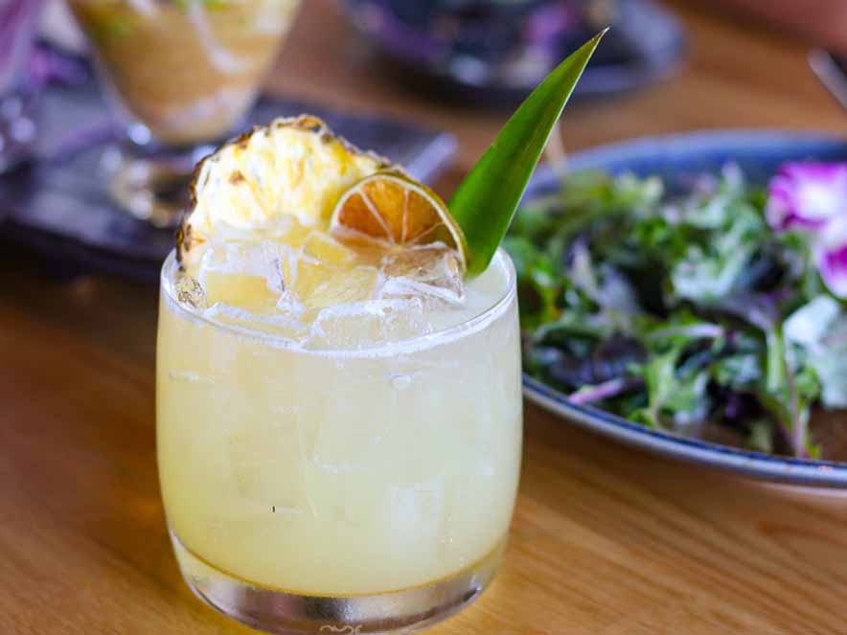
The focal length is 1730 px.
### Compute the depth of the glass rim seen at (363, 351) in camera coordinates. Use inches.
16.1

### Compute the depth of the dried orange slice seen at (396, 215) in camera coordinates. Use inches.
17.6

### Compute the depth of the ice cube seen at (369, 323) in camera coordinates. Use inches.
16.3

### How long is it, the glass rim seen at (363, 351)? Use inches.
3.1

